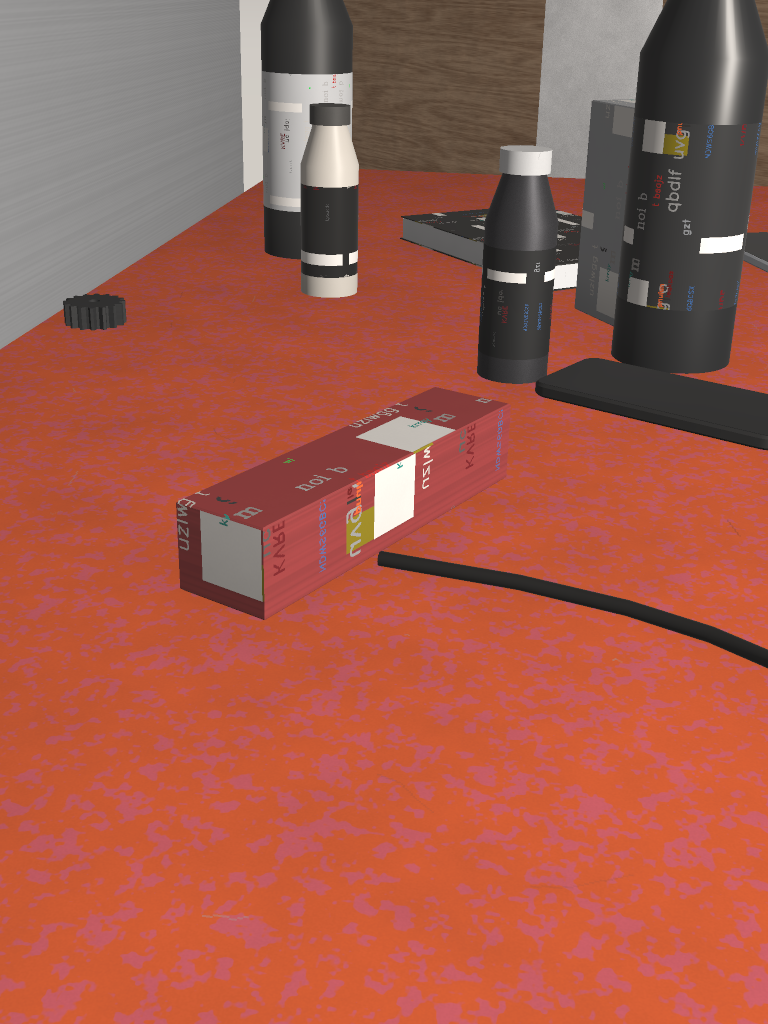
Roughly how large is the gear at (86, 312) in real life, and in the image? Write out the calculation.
Actual size ~ 4.1 cm
Edges: (64, 314), (125, 310)
Apparent size = sqrt((125 - 64)**2 + (314 - 310)**2) = 61 px
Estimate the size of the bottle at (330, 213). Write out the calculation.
Actual size ~ 13.9 cm
Edges: (330, 103), (330, 297)
Apparent size = 297 - 103 = 194 px
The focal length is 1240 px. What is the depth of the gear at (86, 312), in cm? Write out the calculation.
Depth = focal length * actual size / apparent size = 1240 * 4.1 / 61 = 83.3 cm
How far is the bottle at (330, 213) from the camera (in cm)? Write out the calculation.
Depth = focal length * actual size / apparent size = 1240 * 13.9 / 194 = 88.8 cm
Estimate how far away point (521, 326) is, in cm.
74.0
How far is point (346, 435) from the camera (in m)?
0.551
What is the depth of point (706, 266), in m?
0.754
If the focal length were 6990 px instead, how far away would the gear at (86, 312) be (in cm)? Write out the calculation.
Depth = focal length * actual size / apparent size = 6990 * 4.1 / 61 = 469.8 cm
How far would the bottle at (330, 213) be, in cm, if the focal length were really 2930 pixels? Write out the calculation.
Depth = focal length * actual size / apparent size = 2930 * 13.9 / 194 = 209.9 cm
